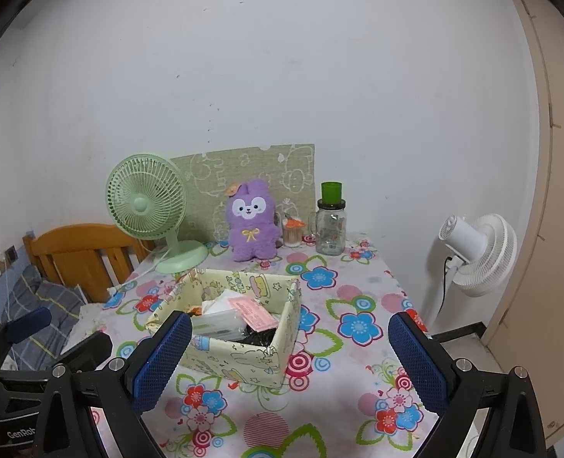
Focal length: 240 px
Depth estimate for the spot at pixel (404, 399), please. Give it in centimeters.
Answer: ~23.1 cm
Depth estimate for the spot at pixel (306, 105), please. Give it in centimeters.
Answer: ~59.9 cm
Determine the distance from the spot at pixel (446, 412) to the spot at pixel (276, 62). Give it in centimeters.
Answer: ~73.1 cm
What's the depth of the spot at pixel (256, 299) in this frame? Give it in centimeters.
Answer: ~39.6 cm
